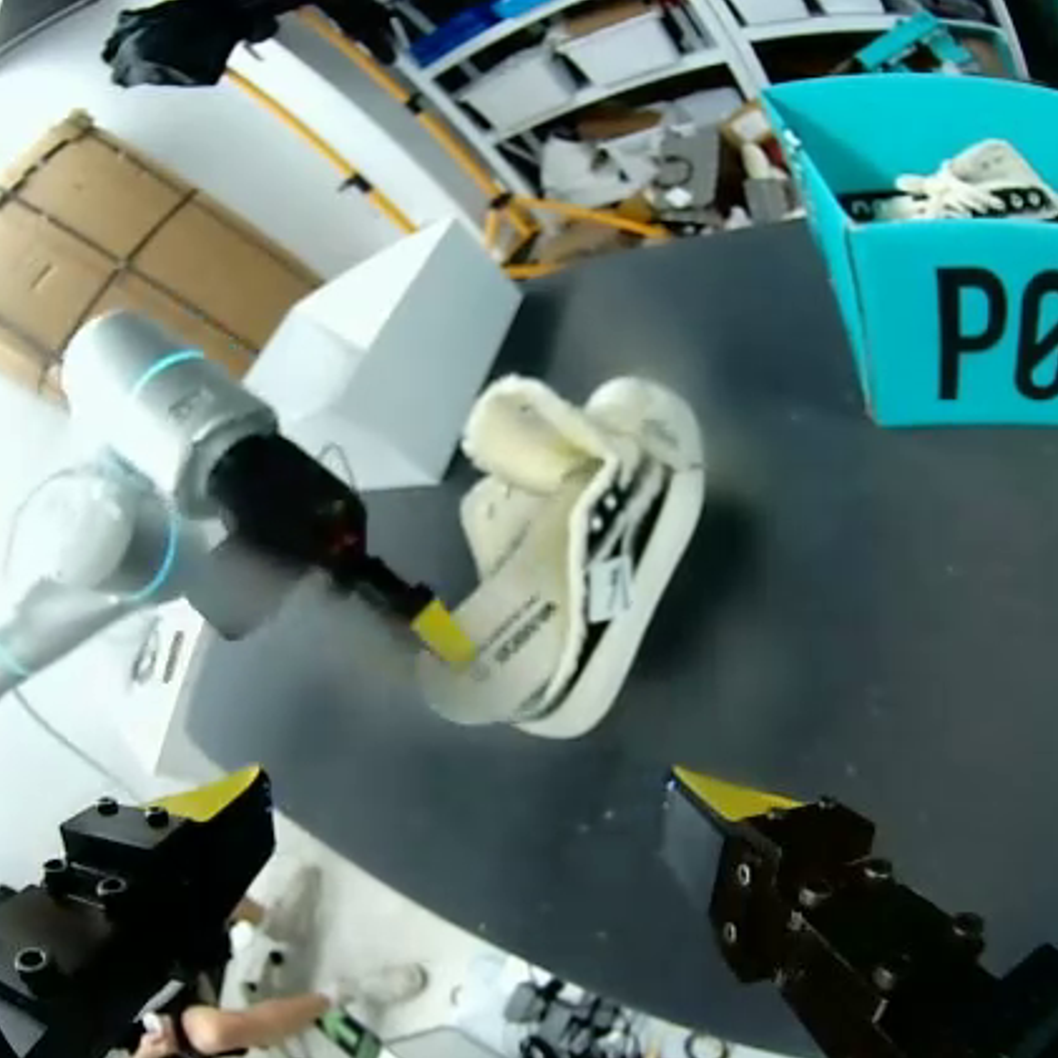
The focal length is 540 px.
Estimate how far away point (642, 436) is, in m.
0.30
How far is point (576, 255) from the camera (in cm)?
179.7
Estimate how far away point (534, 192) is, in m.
1.99
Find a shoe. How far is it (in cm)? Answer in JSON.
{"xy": [574, 564], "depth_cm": 27.0}
